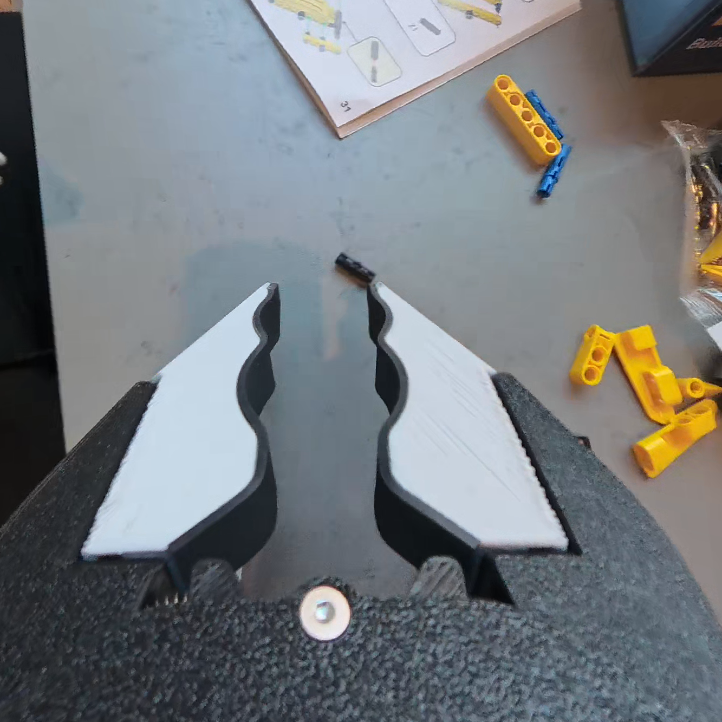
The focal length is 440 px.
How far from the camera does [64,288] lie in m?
0.15

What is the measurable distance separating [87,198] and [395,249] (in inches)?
4.65

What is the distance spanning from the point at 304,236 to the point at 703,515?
18.5cm

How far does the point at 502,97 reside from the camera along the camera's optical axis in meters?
0.17

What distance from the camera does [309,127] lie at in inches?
6.61

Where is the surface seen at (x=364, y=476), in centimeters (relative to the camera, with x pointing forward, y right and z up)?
(16.2, 0.0, -4.1)

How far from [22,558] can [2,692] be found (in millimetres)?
16

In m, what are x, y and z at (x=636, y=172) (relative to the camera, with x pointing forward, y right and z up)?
(0.189, 0.115, 0.081)

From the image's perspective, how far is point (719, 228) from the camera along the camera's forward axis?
0.612 ft

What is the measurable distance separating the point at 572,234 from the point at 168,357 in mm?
166

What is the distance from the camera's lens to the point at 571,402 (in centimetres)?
17.6

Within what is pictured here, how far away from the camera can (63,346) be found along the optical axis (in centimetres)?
14.7

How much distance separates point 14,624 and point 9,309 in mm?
261

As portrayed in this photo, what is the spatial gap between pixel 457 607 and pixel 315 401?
0.11m

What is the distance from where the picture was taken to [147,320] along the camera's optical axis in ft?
0.50

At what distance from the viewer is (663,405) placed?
179 mm

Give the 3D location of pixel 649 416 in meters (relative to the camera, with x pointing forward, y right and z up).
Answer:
(0.179, 0.109, -0.020)

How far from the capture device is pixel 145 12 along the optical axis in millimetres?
160
